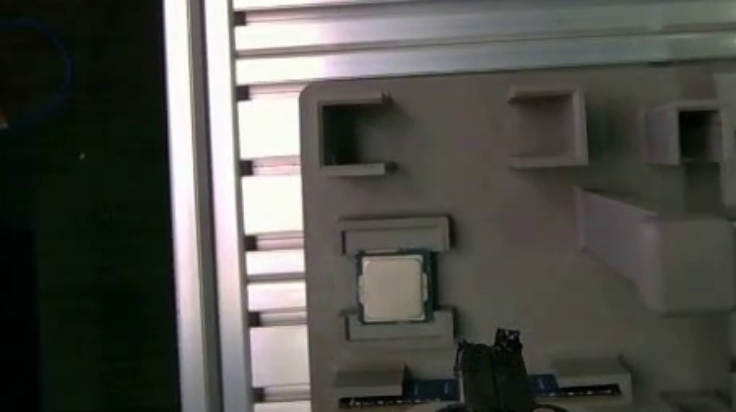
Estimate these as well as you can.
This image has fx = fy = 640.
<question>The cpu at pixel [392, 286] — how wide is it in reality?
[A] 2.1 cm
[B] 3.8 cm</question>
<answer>B</answer>
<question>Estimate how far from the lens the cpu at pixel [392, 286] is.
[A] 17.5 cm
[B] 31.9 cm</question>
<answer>B</answer>
